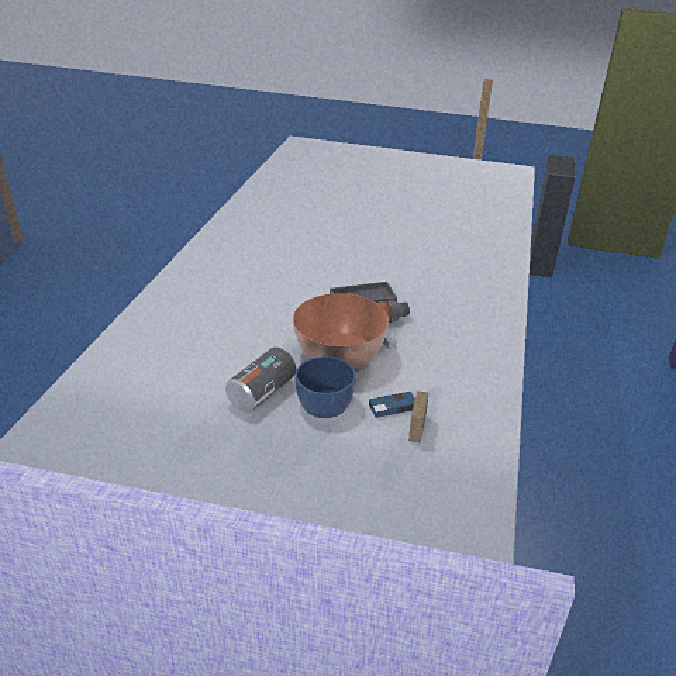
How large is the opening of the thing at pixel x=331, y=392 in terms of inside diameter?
About 9.7 cm.
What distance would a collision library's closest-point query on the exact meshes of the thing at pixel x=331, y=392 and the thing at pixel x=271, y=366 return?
About 2.4 cm.
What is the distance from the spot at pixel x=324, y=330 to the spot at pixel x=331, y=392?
About 18.4 cm.
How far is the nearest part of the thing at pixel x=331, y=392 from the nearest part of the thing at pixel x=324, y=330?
About 0.8 cm.
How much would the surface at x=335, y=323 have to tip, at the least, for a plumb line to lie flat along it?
About 23°.
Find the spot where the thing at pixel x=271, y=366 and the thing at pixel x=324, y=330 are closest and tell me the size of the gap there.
About 3.2 cm.
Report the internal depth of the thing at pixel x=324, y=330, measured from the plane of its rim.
About 7.9 cm.
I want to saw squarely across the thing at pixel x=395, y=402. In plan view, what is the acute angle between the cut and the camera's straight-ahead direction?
About 17°.
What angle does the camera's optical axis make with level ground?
About 35°.
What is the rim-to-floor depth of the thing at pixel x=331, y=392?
About 5.9 cm.
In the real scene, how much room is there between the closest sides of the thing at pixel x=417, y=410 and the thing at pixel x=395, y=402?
About 0.9 cm.
